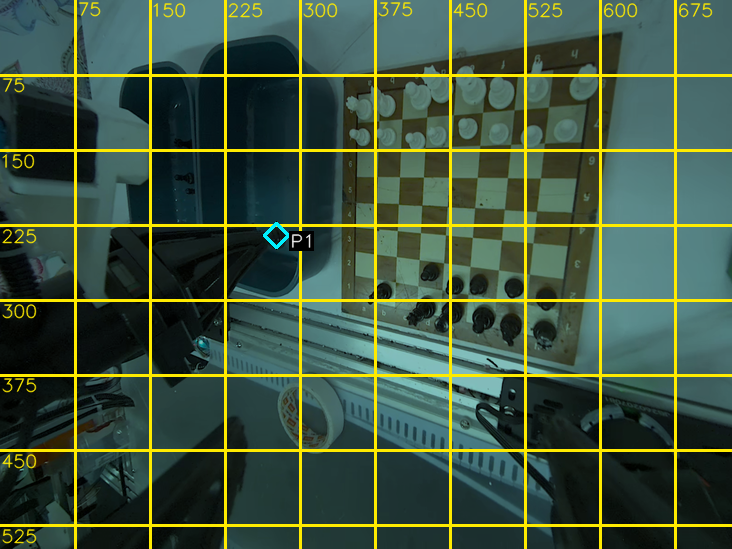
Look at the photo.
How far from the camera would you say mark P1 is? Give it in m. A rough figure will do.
0.26
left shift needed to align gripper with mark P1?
Yes.
